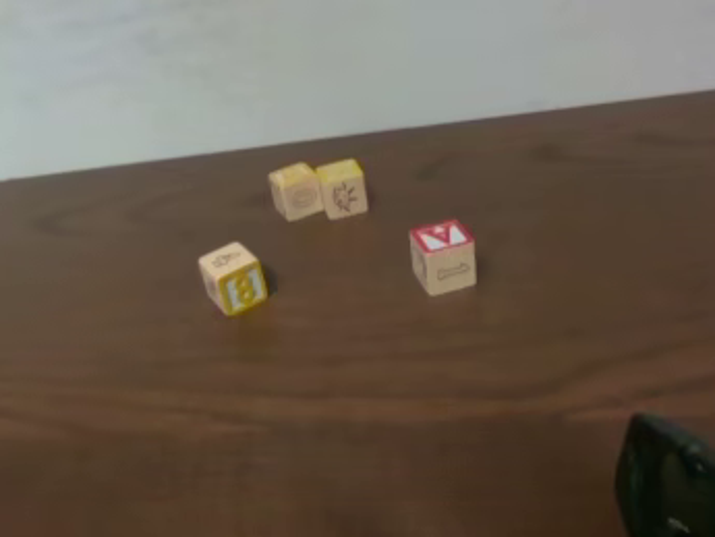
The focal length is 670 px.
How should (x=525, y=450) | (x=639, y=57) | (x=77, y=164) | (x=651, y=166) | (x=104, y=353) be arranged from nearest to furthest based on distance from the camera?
(x=525, y=450)
(x=104, y=353)
(x=651, y=166)
(x=639, y=57)
(x=77, y=164)

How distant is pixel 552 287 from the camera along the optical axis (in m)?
0.391

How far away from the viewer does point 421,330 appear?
1.229 feet

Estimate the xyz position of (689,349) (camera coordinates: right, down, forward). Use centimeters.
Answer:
(15.4, 3.7, 34.0)

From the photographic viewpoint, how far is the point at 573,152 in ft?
1.704

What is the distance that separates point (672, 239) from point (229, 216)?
29.9 centimetres

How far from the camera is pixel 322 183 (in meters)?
0.479

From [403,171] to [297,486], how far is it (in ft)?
0.972

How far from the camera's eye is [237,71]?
575 mm

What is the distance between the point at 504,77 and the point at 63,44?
387mm

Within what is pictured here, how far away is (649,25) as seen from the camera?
0.546m

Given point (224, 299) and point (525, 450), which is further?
point (224, 299)

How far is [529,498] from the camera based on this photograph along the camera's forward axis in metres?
0.284

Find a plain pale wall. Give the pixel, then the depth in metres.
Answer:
[237,5], 0.543 metres

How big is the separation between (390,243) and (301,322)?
0.092 metres

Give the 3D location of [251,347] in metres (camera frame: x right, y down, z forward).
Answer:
(-0.061, 0.045, 0.383)

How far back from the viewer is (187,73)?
57.8 cm

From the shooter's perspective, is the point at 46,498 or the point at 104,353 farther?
the point at 104,353
